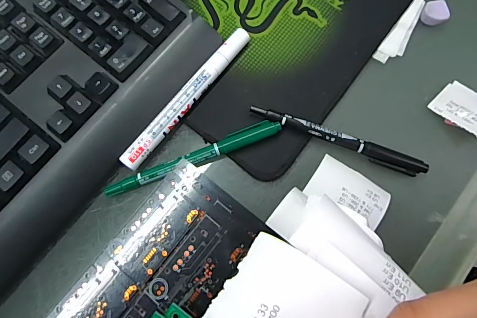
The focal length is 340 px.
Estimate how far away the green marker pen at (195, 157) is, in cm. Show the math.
Edges: (106, 196), (280, 123)
Physical size across the view ~ 14.4 cm
Size in the image = sqrt((280 - 106)**2 + (196 - 123)**2) = 189 px
Depth = focal length * physical size / size in the image = 340 * 14.4 / 189 = 25.9 cm
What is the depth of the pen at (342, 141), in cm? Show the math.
Edges: (250, 107), (426, 171)
Physical size across the view ~ 14.5 cm
Size in the image = sqrt((426 - 250)**2 + (171 - 107)**2) = 187 px
Depth = focal length * physical size / size in the image = 340 * 14.5 / 187 = 26.4 cm
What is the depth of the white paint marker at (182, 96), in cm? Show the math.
Edges: (245, 31), (125, 166)
Physical size across the view ~ 14.5 cm
Size in the image = sqrt((245 - 125)**2 + (166 - 31)**2) = 181 px
Depth = focal length * physical size / size in the image = 340 * 14.5 / 181 = 27.2 cm
